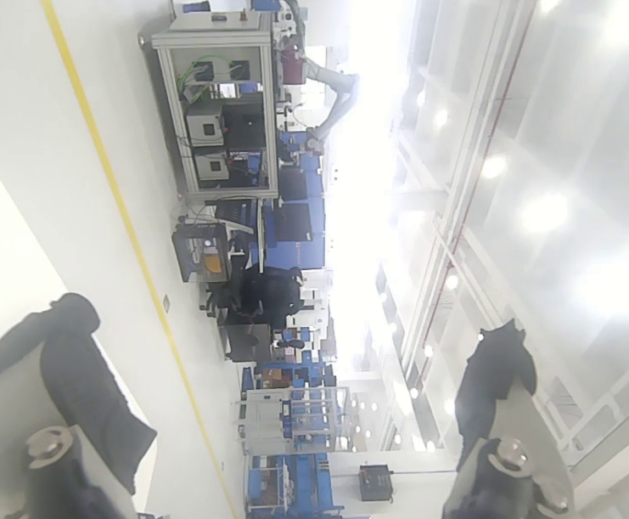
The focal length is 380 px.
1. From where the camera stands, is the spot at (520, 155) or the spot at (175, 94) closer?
The spot at (175, 94), by the look of it.
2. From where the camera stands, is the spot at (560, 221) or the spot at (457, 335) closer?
The spot at (560, 221), by the look of it.
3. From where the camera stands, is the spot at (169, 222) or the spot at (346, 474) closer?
The spot at (169, 222), by the look of it.
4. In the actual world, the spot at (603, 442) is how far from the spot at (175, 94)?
~633 centimetres
